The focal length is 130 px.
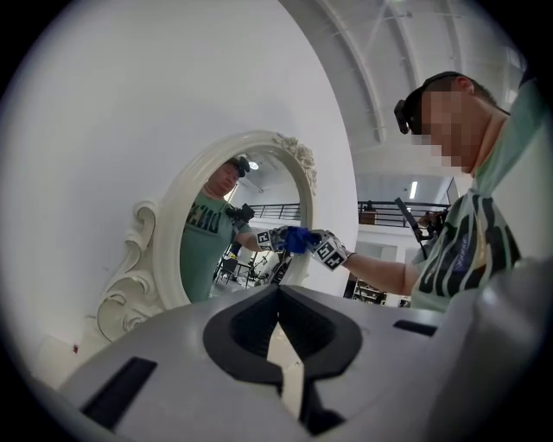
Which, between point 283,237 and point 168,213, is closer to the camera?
point 168,213

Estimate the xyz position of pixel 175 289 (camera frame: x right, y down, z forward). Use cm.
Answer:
(-19.0, 12.9, 19.3)

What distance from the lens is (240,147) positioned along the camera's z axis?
0.28 metres

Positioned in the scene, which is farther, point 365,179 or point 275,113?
point 365,179

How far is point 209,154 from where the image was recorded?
0.23 m

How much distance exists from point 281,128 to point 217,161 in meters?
0.31

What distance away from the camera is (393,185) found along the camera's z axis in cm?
410.3

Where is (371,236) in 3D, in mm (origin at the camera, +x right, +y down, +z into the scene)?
(2670, 437, 3219)

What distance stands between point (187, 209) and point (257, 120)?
332mm

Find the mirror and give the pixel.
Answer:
(173,249)

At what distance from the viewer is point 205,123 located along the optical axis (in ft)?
0.77

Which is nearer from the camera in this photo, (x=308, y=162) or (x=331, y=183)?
(x=308, y=162)

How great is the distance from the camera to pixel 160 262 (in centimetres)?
17.6

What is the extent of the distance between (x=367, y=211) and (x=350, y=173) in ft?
10.98

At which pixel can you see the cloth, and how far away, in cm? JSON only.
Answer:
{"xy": [298, 238], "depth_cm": 51.9}

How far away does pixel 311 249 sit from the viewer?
1.595 ft

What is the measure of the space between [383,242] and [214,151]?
4.13m

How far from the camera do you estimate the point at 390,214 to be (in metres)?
3.37

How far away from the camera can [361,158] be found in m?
4.29
